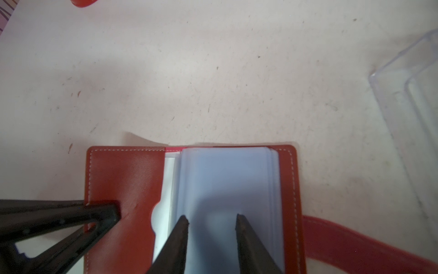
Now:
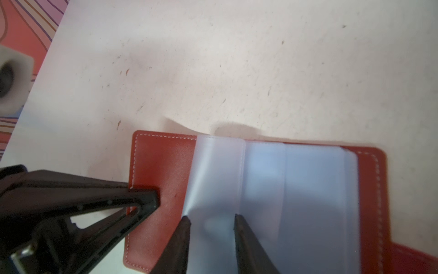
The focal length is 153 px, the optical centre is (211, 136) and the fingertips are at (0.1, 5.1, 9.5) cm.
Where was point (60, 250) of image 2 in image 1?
out of view
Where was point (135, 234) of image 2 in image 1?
[95, 251]
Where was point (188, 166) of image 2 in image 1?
[147, 176]
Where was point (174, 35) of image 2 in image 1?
[126, 59]
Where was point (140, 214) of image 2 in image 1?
[99, 229]
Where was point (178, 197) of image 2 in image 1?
[139, 207]
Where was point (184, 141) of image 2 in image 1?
[142, 153]
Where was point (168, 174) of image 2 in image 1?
[127, 186]
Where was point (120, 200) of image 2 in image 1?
[74, 218]
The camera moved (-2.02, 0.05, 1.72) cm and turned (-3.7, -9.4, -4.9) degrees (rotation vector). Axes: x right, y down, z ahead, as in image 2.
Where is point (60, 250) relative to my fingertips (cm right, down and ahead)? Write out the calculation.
Match in image 1: out of view, so can't triangulate
Estimated depth ≈ 9.3 cm
Right of the camera ≈ -9.1 cm
Down from the camera ≈ 6.4 cm
Offset = (right, down, depth) - fingertips = (-9.1, 6.4, 9.3) - (0.1, 5.1, 9.5) = (-9.2, 1.3, -0.2) cm
Would the fingertips close on that exact spot? no
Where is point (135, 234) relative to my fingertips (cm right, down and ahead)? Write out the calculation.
Match in image 1: (95, 251)
Lens distortion: small, but non-square pixels can throw off triangulation
Estimated depth ≈ 12.0 cm
Right of the camera ≈ -5.9 cm
Down from the camera ≈ 7.1 cm
Offset = (right, down, depth) - fingertips = (-5.9, 7.1, 12.0) - (0.1, 5.1, 9.5) = (-6.0, 2.0, 2.5) cm
Would the fingertips close on that exact spot? no
